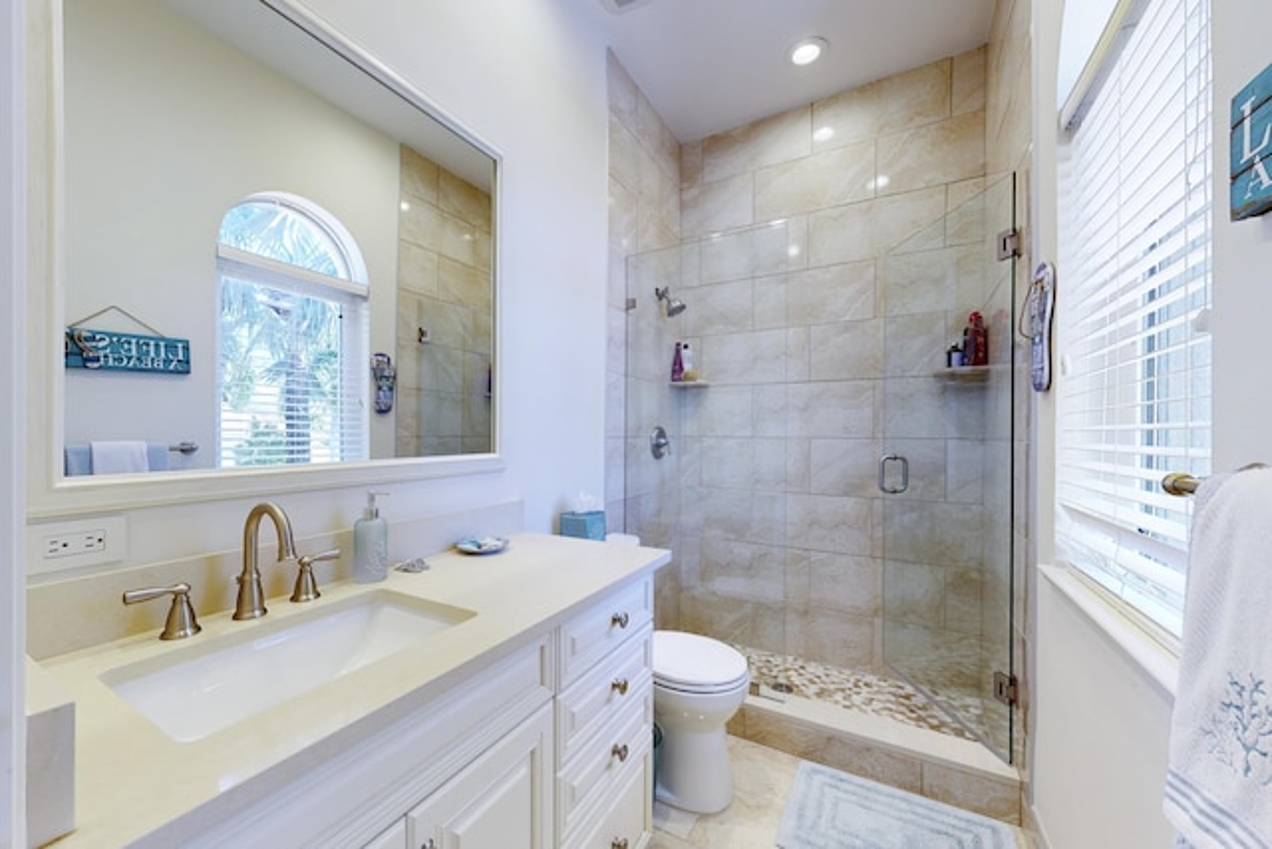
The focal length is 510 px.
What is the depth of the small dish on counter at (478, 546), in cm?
141.7
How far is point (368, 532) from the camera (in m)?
1.146
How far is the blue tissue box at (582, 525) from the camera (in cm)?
184.7
